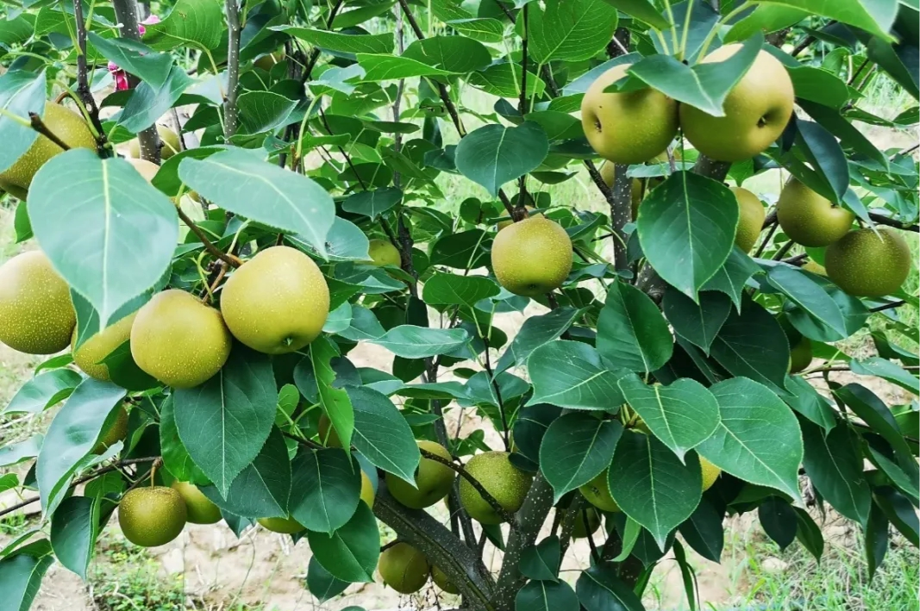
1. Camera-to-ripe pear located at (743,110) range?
0.839m.
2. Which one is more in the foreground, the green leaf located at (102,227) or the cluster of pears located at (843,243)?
The green leaf.
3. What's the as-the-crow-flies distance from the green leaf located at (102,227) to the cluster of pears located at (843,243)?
0.798m.
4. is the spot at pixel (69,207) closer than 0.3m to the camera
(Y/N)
N.
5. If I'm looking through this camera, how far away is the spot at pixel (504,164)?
1.045m.
